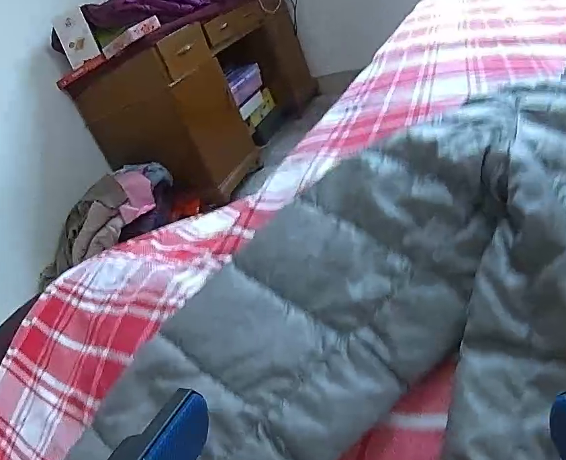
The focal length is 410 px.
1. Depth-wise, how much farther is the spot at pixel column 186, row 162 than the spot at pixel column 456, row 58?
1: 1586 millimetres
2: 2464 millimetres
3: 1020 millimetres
3
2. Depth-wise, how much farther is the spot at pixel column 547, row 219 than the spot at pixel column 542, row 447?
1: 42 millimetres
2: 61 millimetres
2
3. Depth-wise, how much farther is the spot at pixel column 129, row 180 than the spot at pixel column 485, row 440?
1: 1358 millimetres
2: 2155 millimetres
1
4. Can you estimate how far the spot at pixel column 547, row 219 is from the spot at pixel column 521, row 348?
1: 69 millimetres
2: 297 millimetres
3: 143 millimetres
1
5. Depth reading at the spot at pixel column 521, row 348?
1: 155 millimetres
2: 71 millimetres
1
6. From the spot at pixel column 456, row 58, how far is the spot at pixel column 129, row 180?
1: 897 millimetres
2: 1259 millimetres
2
